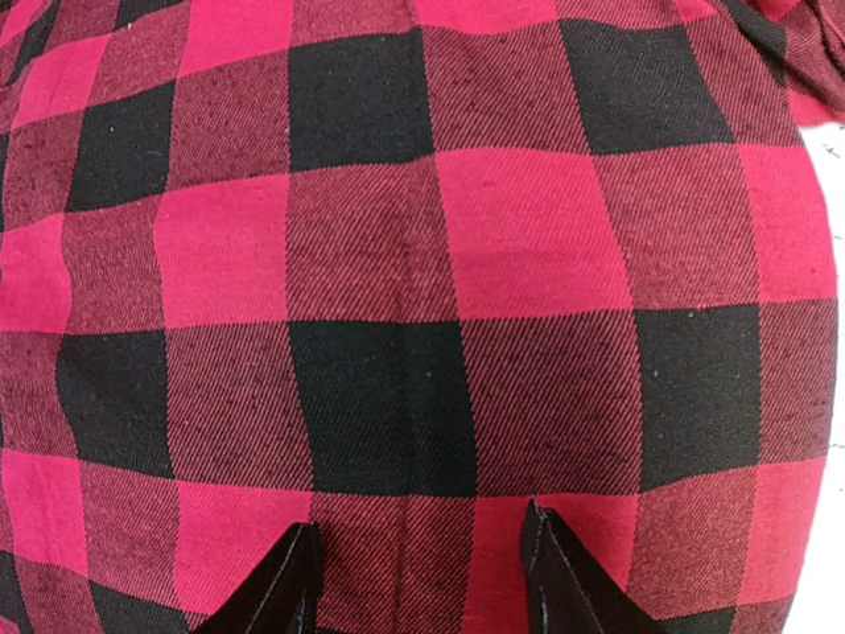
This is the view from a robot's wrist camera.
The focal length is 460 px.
To aim at the flannel near (x=388, y=271), where should the TCP go, across and up or down? Answer in cm. Answer in a sentence.
Shift it 0.6 cm left and 5.0 cm up.
Report the distance the flannel near (x=388, y=271) lies ahead of the fingertips along the gripper's heading. Answer in cm. Tell me briefly.
3.8 cm more.
